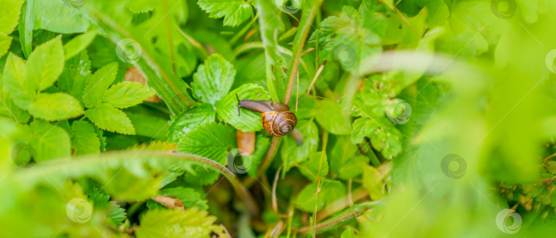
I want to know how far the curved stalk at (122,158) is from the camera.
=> 0.219m
